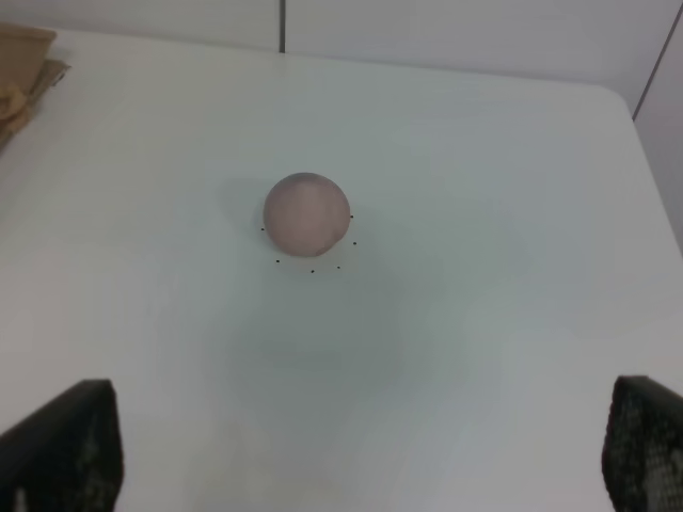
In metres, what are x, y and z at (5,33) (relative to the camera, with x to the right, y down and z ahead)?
(-0.325, -0.215, 0.630)

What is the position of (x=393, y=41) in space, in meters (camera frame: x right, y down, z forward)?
(0.054, -0.236, 0.713)

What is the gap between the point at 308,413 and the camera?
422 mm

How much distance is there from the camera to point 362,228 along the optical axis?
539 millimetres

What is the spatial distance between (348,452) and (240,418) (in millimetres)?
72

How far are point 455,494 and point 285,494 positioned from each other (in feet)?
0.333

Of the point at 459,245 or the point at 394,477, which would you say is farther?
the point at 459,245

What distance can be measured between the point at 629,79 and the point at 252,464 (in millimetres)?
599

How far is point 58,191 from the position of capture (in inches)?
21.39

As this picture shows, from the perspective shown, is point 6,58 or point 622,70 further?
point 622,70

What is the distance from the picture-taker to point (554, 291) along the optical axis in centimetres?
50.7

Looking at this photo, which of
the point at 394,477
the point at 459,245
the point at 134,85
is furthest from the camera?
the point at 134,85

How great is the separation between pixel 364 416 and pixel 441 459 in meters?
0.055

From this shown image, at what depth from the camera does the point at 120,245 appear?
508mm

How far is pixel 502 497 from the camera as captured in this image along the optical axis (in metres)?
0.394

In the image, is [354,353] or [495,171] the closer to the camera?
[354,353]

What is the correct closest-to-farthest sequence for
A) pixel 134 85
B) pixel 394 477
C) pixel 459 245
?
pixel 394 477
pixel 459 245
pixel 134 85

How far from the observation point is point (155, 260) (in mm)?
500

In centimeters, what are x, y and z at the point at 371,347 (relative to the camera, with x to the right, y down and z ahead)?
(2.0, 6.4, 46.0)

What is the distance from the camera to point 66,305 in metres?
0.467

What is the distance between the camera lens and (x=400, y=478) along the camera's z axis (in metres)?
0.397

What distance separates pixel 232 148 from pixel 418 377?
28.2cm

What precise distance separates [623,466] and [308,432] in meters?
0.319
